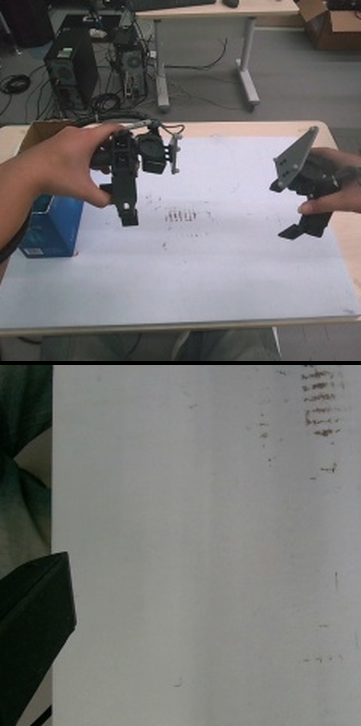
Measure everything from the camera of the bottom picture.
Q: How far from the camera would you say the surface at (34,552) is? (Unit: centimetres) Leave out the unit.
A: 39.1
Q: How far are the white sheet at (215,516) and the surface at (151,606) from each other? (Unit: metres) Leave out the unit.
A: 0.093
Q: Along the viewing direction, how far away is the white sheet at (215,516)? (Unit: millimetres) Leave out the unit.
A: 278
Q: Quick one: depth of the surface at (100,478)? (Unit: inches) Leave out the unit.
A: 11.1
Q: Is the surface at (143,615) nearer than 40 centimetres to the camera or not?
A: yep
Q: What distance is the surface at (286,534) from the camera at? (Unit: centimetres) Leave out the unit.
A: 27.5
